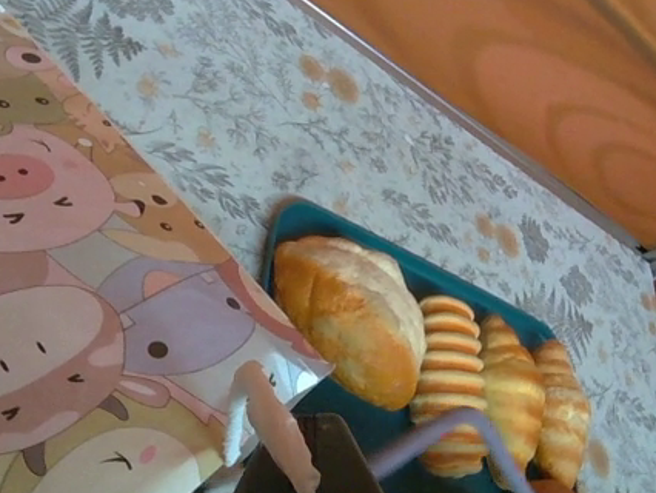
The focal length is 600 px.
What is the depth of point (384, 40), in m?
0.677
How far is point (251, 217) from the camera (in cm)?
46.9
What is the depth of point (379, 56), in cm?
65.8
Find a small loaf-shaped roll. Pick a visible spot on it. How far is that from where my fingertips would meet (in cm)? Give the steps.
Where the fingertips would meet: pixel (304, 441), depth ≈ 9.6 cm
Small loaf-shaped roll: pixel (561, 450), depth ≈ 54.6 cm
Ahead = object depth - fingertip depth = 54.6 - 9.6 = 45.0 cm
Right of the fingertips ≈ 24.4 cm
Down from the fingertips ≈ 16.5 cm
Straight-line distance = √(ahead² + right² + down²) = √(45.0² + 24.4² + 16.5²) = 53.8 cm
